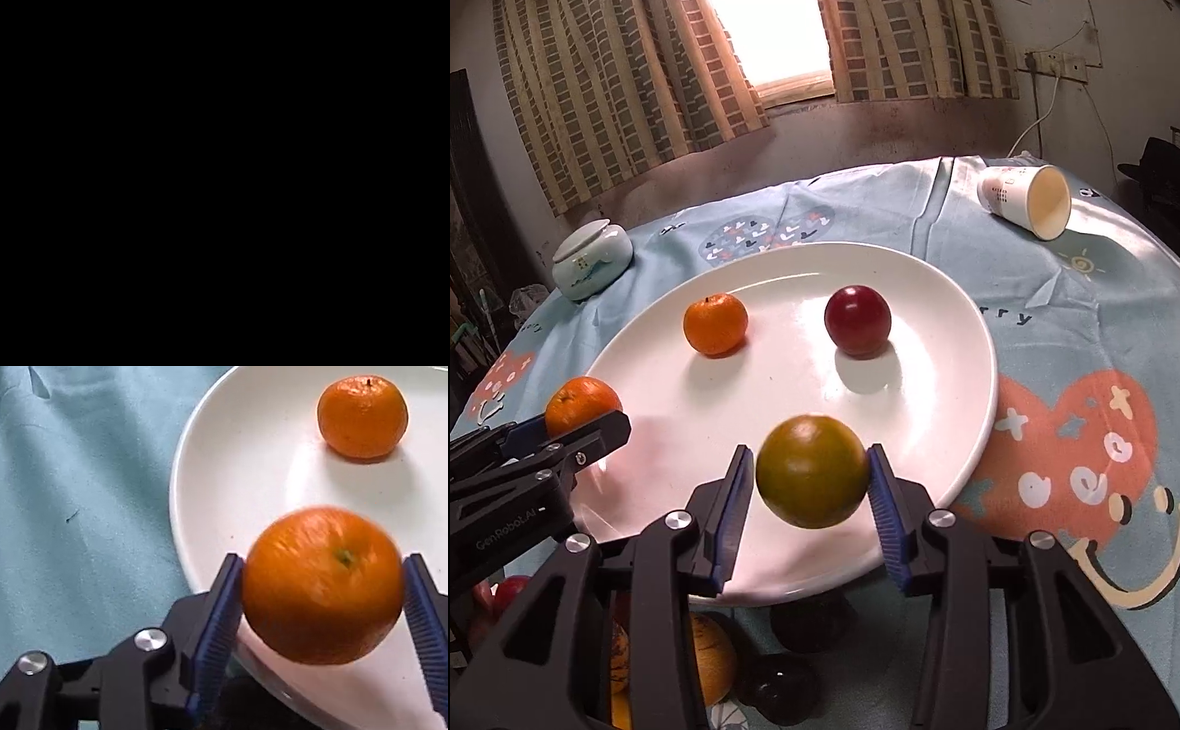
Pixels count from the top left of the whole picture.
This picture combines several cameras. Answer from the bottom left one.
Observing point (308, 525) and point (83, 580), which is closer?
point (308, 525)

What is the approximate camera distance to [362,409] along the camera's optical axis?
17.2cm

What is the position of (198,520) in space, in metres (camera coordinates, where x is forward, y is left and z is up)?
(0.156, 0.010, 0.010)

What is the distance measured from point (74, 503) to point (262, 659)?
133 millimetres

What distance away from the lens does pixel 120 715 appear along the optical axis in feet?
0.22

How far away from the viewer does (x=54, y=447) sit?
22.6cm

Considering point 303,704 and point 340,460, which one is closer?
point 303,704

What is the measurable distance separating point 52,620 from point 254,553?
11.1 cm

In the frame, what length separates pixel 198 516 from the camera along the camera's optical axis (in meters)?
0.16

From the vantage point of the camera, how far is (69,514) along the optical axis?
0.657 feet

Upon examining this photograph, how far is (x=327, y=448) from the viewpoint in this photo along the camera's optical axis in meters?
0.20

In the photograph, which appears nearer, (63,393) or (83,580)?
(83,580)

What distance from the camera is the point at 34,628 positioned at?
169 mm

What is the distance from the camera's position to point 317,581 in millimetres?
95

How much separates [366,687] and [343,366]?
18.3cm

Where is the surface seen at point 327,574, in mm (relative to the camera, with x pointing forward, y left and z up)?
(95, -24, -7)

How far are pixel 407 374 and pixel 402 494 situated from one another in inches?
3.83

